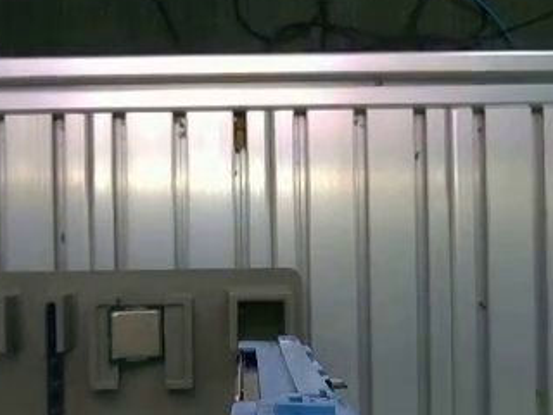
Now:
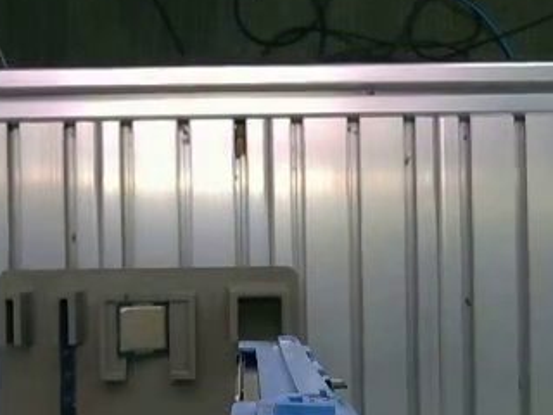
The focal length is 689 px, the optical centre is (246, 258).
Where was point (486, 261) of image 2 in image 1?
[501, 262]
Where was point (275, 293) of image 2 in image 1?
[277, 296]
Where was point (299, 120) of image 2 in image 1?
[303, 112]
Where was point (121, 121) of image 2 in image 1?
[114, 113]
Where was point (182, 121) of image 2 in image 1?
[178, 114]
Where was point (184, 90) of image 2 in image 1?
[180, 81]
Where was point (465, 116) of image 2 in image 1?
[479, 108]
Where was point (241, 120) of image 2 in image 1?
[240, 112]
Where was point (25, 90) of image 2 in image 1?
[11, 81]
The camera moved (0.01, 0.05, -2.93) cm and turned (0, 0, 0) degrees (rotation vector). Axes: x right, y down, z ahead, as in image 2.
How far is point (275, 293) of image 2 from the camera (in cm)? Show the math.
Match in image 1: (277, 296)
Lens distortion: small
Without the rotation = (277, 296) rotated by (0, 0, 0) degrees = (277, 296)
Parallax in y = 296 - 293 = 3 px, too small to triangulate
Depth ≈ 45.5 cm
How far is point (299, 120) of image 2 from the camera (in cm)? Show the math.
Match in image 1: (303, 112)
Lens distortion: small
Without the rotation = (303, 112) rotated by (0, 0, 0) degrees = (303, 112)
Parallax in y = 112 - 120 = -8 px, too small to triangulate
Depth ≈ 49.0 cm
